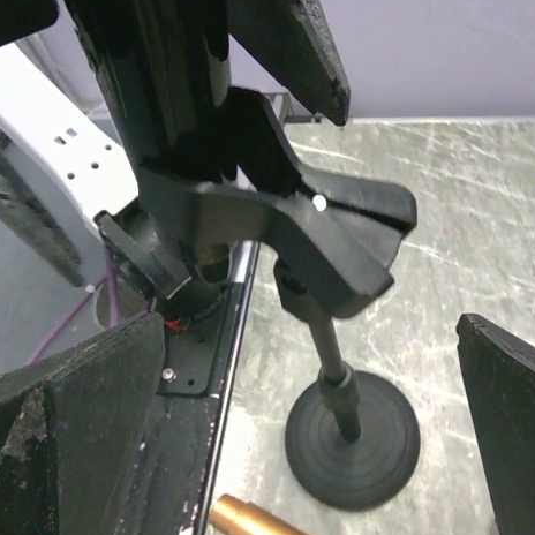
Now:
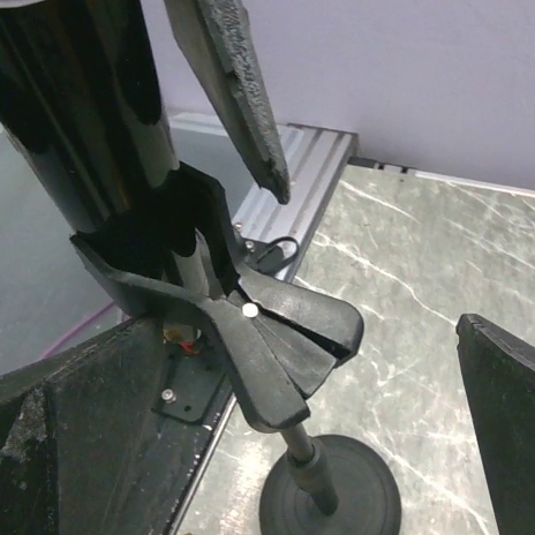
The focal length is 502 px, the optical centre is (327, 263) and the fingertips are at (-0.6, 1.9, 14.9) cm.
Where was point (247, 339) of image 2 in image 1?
[325, 228]
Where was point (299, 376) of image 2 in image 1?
[376, 252]
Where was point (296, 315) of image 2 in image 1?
[360, 201]
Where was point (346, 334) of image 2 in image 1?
[405, 210]
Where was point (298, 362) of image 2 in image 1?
[372, 241]
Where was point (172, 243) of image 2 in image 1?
[223, 163]
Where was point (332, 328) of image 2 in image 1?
[392, 207]
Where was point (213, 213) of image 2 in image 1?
[266, 127]
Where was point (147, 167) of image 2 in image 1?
[213, 86]
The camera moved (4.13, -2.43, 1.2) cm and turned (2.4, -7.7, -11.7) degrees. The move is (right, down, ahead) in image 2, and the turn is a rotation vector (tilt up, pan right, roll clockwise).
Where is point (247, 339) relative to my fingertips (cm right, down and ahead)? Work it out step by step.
In image 1: (325, 228)
Lens distortion: small
Without the rotation = (325, 228) rotated by (-2.4, 7.7, 11.7) degrees = (397, 256)
Shift in x = 397 − 247 = 150 px
Pixels from centre = 397 − 327 = 70 px
Depth = (focal length × move right − pixels from centre × move ahead) ÷ shift = (502 × 4.13 − 70 × 1.2) ÷ 150 = (2073.26 − 84) ÷ 150 = 1989.26 ÷ 150 = 13.3 cm
Right of the camera = (x − centre x) × depth ÷ focal length = (247 − 327) × 13.3 ÷ 502 = -2.1 cm
Down from the camera = (y − centre y) × depth ÷ focal length = (339 − 263) × 13.3 ÷ 502 = 2.0 cm
From the fingertips = (right, down, depth) − fingertips = (-2.1, 2.0, 13.3) − (-0.6, 1.9, 14.9) = (-1.5, 0.1, -1.6) cm
Between the fingers? maybe
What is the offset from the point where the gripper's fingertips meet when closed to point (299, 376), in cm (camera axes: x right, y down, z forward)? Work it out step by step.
In image 1: (376, 252)
Lens distortion: small
Without the rotation = (376, 252) rotated by (-2.4, 7.7, 11.7) degrees = (444, 290)
Shift in x = 444 − 299 = 145 px
Pixels from centre = 444 − 327 = 117 px
Depth = (focal length × move right − pixels from centre × move ahead) ÷ shift = (502 × 4.13 − 117 × 1.2) ÷ 145 = (2073.26 − 140.4) ÷ 145 = 1932.86 ÷ 145 = 13.3 cm
Right of the camera = (x − centre x) × depth ÷ focal length = (299 − 327) × 13.3 ÷ 502 = -0.7 cm
Down from the camera = (y − centre y) × depth ÷ focal length = (376 − 263) × 13.3 ÷ 502 = 3.0 cm
From the fingertips = (right, down, depth) − fingertips = (-0.7, 3.0, 13.3) − (-0.6, 1.9, 14.9) = (-0.1, 1.1, -1.6) cm
Between the fingers? yes
